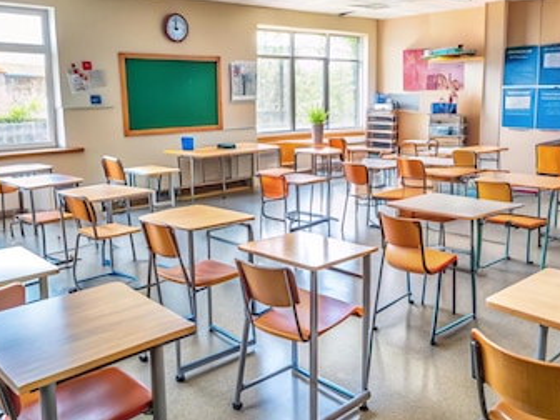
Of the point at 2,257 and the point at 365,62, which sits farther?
the point at 365,62

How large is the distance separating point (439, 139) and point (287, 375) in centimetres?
690

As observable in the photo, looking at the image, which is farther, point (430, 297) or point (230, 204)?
point (230, 204)

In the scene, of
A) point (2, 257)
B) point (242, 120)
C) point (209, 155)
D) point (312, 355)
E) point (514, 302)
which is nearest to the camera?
point (514, 302)

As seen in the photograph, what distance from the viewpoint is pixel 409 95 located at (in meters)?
10.3

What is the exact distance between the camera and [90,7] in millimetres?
7296

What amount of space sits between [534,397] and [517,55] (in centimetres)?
794

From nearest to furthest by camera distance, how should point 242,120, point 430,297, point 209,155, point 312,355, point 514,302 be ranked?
point 514,302, point 312,355, point 430,297, point 209,155, point 242,120

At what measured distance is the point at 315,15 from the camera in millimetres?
9713

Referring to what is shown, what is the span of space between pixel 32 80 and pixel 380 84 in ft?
19.9

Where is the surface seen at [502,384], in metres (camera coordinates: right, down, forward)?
(0.64, 0.50, 1.66)

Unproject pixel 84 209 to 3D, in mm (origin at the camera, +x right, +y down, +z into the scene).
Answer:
(-1419, -7, 4351)

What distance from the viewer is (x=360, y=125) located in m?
11.1

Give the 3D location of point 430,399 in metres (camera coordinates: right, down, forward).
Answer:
(0.72, 0.90, 2.74)

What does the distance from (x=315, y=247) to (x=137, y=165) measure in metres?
5.80

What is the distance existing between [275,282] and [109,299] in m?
0.64

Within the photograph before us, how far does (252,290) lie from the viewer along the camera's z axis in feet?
8.33

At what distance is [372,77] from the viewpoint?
10794 millimetres

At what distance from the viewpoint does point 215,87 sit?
342 inches

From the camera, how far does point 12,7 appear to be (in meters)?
6.97

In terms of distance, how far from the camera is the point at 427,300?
4009 mm

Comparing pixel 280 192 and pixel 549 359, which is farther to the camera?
pixel 280 192

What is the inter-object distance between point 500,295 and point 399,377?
111 centimetres
